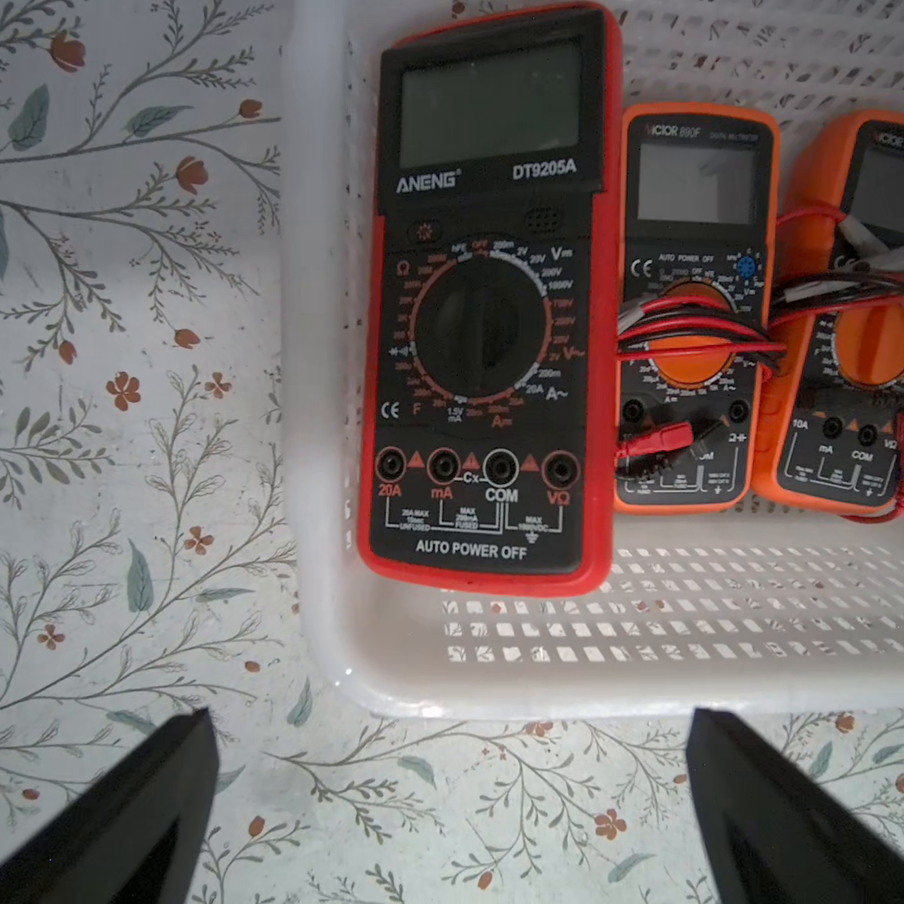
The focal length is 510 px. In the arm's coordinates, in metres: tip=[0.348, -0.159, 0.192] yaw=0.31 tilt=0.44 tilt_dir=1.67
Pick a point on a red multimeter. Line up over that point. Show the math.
Red multimeter: pixel (493, 297)
Spot straight below the gripper: (412, 539)
Gap right in the picture ≈ 0.023 m
Gap up in the picture ≈ 0.095 m
Picture right, in the arm's axes = (cos(yaw), sin(yaw)) = (cos(0.31), sin(0.31)) = (0.952, 0.305)
Picture up, in the arm's axes = (-sin(yaw), cos(yaw)) = (-0.305, 0.952)
Move = gap right × picture right + gap up × picture up = 0.023 × (0.952, 0.305) + 0.095 × (-0.305, 0.952) = (-0.007, 0.097) m
Target = tip + move = (0.348, -0.159) + (-0.007, 0.097) = (0.341, -0.062) m
Length of the move = √((-0.007)² + 0.097²) = 0.097 m
Lined up to begin with (within 0.02 m)? 0.097 ≥ 0.02, so no
